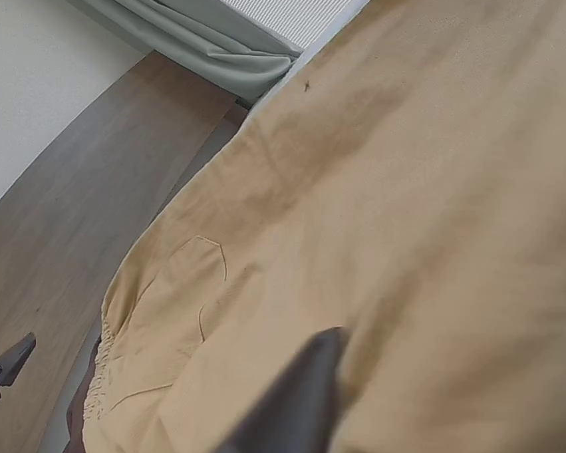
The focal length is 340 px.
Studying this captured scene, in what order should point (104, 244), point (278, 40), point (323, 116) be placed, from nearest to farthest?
point (323, 116)
point (104, 244)
point (278, 40)

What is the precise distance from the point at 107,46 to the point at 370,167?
1.429 meters

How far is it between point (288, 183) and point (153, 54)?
128.6 cm

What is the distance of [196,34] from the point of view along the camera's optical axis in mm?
1102

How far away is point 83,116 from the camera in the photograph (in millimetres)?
1039

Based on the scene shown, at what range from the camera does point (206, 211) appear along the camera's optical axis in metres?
0.279

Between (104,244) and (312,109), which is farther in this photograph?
(104,244)

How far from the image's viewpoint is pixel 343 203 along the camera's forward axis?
5.62 inches

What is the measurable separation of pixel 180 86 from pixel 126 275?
1081mm

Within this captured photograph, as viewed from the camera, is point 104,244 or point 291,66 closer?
point 104,244

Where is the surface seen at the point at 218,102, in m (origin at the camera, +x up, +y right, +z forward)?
(0.472, -0.266, 1.306)

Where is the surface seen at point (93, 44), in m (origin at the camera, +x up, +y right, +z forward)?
(0.638, -0.760, 1.160)

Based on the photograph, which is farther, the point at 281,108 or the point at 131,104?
the point at 131,104

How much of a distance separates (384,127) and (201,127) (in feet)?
3.894

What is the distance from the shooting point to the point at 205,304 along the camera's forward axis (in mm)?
217

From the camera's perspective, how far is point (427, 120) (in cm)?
11.4

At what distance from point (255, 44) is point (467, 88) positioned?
118.5 cm

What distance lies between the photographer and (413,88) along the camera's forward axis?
0.432ft

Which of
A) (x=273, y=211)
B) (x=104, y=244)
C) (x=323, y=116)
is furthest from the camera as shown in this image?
(x=104, y=244)

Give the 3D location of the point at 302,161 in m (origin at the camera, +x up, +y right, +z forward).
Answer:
(0.040, 0.011, 0.213)

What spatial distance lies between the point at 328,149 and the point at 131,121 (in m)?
1.106

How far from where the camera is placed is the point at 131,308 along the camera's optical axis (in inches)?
13.54

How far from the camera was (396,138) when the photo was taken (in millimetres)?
131
